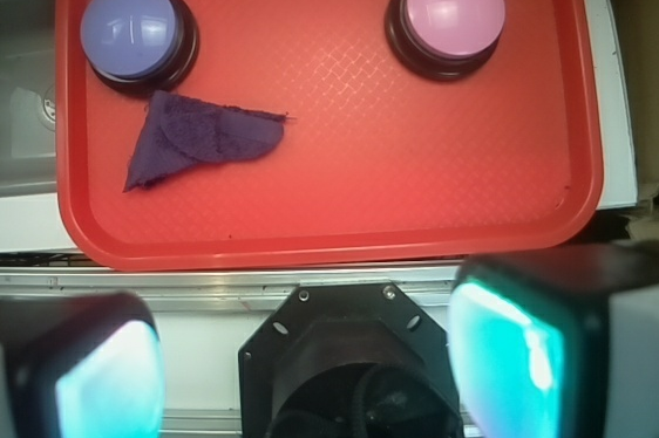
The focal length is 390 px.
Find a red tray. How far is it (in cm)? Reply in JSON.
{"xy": [340, 186], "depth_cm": 28.7}
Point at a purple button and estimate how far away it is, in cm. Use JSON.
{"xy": [133, 33], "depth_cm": 25.9}
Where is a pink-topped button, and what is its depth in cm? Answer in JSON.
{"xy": [452, 9], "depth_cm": 25.6}
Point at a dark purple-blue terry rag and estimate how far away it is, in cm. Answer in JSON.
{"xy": [196, 137], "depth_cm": 26.6}
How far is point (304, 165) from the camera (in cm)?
28.8
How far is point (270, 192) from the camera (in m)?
0.287
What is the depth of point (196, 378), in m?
0.283
